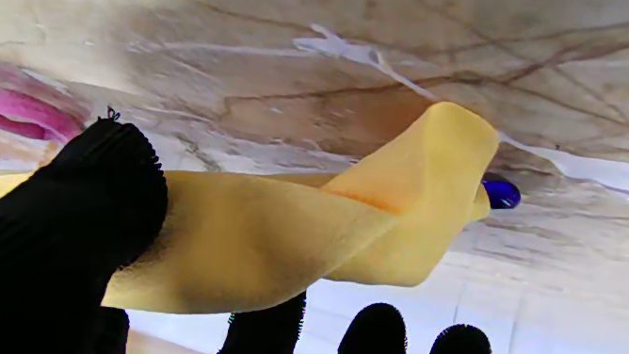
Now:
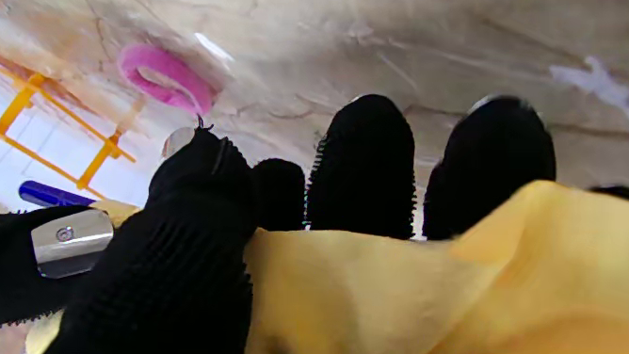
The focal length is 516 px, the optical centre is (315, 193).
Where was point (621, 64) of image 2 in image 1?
[341, 26]
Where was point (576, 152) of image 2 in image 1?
[371, 110]
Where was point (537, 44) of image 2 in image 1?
[268, 22]
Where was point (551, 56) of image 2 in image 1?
[287, 31]
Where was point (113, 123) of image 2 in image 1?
[31, 164]
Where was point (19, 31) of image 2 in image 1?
out of view
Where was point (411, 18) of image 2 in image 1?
[162, 20]
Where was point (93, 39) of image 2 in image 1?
out of view
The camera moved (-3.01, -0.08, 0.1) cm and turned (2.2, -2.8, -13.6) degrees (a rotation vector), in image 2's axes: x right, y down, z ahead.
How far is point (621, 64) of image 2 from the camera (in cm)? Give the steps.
Same point in image 1: (341, 26)
Lens distortion: small
Corrected for the turn = (341, 26) rotated by (-2.2, 2.8, 13.6) degrees = (402, 60)
Disparity in x = 402 - 621 = -219 px
Pixels from centre = 402 - 315 = 87 px
Depth = (focal length · move right - pixels from centre · move ahead) / disparity = (516 · (-3.01) - 87 · 0.1) / (-219) = (-1553.16 - 8.7) / (-219) = -1561.86 / (-219) = 7.1 cm
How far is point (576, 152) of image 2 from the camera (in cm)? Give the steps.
Same point in image 1: (371, 110)
Lens distortion: small
Corrected for the turn = (371, 110) rotated by (-2.2, 2.8, 13.6) degrees = (412, 148)
Disparity in x = 412 - 576 = -164 px
Pixels from centre = 412 - 315 = 97 px
Depth = (focal length · move right - pixels from centre · move ahead) / disparity = (516 · (-3.01) - 97 · 0.1) / (-164) = (-1553.16 - 9.7) / (-164) = -1562.86 / (-164) = 9.5 cm
